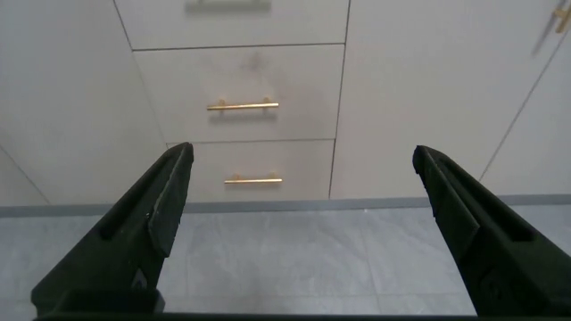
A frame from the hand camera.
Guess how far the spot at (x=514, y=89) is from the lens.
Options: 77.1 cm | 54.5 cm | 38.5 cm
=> 54.5 cm
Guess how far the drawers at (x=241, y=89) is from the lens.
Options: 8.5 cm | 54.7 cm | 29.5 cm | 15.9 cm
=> 54.7 cm
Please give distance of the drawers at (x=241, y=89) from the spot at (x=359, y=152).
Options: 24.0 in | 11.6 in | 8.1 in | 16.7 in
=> 11.6 in
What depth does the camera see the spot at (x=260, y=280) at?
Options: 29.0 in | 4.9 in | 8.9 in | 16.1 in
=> 29.0 in
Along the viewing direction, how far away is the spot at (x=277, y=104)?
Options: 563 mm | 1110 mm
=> 563 mm
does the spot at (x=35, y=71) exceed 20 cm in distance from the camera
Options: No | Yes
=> Yes
